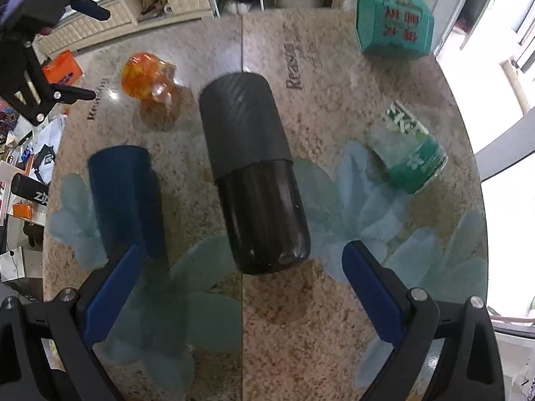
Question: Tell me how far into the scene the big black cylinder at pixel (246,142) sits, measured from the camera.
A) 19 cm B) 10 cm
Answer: A

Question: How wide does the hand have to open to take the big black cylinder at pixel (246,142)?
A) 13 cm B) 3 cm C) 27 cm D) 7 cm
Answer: D

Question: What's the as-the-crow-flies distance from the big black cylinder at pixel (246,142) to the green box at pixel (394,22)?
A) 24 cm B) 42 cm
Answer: A

